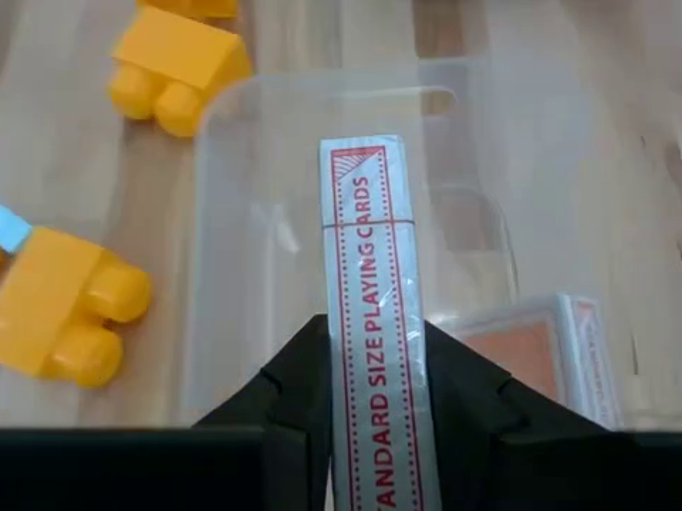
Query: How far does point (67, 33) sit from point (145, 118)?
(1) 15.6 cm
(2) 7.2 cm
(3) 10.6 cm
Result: 3
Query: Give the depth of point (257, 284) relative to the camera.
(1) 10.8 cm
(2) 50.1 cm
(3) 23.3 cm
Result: 3
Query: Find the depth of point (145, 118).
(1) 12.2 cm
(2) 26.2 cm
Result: 2
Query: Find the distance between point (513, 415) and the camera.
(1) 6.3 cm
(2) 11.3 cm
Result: 1
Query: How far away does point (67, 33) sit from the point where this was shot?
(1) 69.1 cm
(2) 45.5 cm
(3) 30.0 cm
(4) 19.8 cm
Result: 3
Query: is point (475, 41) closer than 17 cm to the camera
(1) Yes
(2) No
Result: 2
